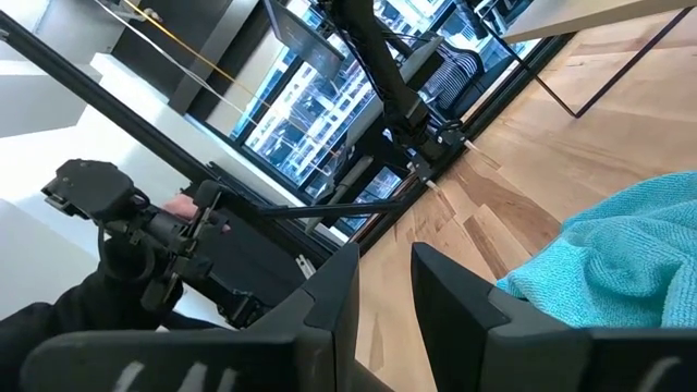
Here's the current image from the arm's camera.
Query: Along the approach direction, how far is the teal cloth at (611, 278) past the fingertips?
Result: About 10 centimeters, forward only.
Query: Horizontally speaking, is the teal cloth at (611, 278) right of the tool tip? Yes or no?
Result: yes
